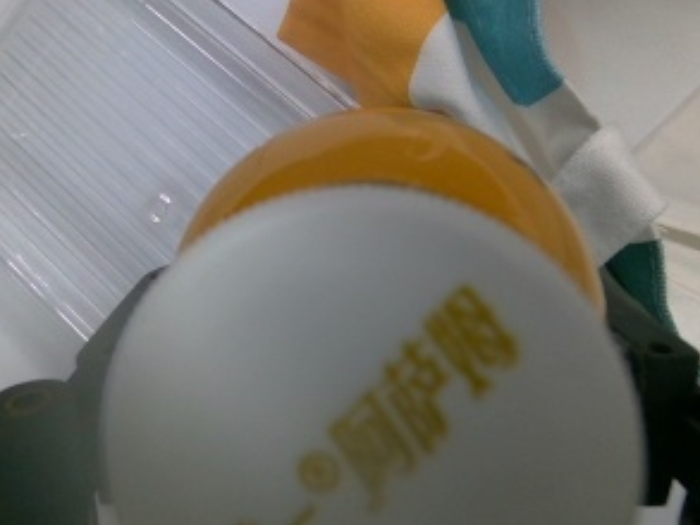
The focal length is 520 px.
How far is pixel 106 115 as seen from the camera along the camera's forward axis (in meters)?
0.236

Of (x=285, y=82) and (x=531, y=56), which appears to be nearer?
(x=531, y=56)

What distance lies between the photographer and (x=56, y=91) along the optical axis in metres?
0.240

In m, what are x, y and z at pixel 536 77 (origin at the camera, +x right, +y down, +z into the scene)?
(0.048, -0.048, 0.137)

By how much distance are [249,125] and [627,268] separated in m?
0.156

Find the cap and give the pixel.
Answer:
(381, 371)

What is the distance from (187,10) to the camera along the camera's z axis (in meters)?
0.229

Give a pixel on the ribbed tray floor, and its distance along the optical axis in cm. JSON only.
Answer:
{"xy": [82, 130], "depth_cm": 23.8}

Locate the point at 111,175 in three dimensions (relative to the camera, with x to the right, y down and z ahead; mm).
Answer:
(-112, -41, 236)

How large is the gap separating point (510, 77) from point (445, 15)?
25 millimetres

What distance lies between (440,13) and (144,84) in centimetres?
15.2

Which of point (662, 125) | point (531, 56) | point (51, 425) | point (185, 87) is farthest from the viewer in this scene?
point (185, 87)

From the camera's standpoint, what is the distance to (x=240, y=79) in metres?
0.225

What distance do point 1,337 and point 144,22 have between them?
0.554 ft

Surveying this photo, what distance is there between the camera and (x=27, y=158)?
0.243 meters

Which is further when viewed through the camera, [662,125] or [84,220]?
[84,220]

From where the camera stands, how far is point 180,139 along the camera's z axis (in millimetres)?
230

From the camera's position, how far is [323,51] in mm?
174

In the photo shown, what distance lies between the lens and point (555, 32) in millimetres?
209
